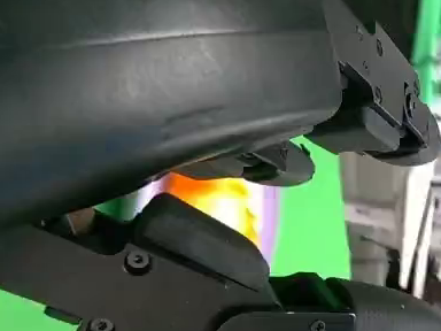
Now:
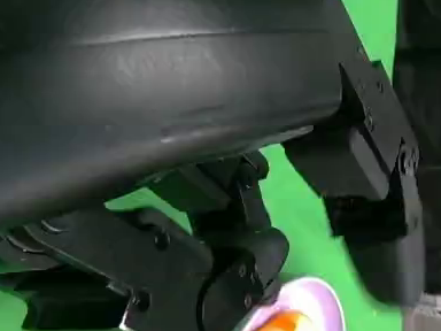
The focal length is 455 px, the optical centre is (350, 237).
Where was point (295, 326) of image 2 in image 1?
hidden
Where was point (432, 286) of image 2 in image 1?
hidden
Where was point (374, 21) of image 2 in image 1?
out of view
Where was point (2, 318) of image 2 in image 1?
out of view
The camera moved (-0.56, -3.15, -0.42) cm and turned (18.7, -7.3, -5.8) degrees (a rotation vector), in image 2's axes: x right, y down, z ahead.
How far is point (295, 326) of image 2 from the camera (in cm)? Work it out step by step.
Same point in image 1: hidden, so can't triangulate
Estimated depth ≈ 31.7 cm
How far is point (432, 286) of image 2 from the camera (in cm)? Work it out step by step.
Same point in image 1: hidden, so can't triangulate
Estimated depth ≈ 116.5 cm
